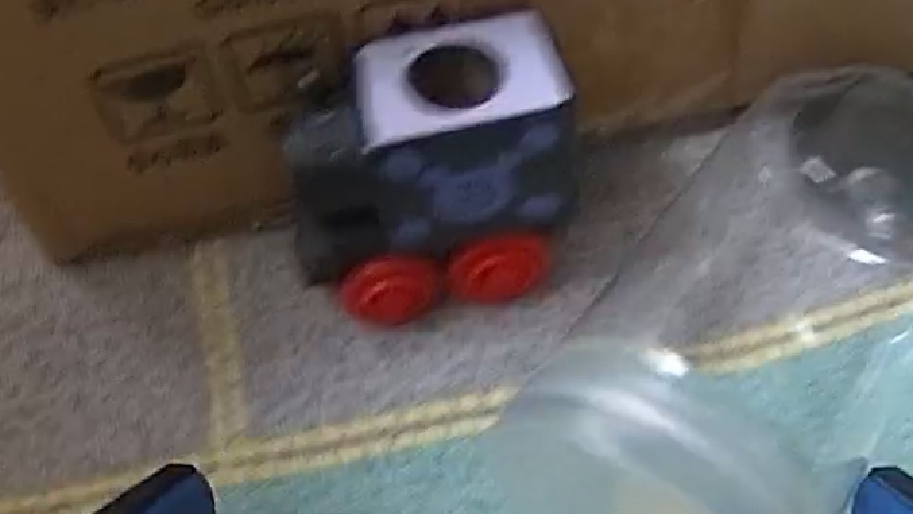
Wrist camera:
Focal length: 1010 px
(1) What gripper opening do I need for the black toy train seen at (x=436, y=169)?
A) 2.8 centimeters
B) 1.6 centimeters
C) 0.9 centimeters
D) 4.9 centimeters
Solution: D)
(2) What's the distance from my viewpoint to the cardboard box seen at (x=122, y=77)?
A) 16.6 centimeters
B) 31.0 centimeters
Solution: A)
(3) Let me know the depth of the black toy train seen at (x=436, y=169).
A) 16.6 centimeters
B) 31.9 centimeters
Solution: A)
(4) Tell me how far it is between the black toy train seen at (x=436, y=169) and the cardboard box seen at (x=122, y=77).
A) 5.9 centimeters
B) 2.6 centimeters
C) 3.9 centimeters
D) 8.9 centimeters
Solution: A)
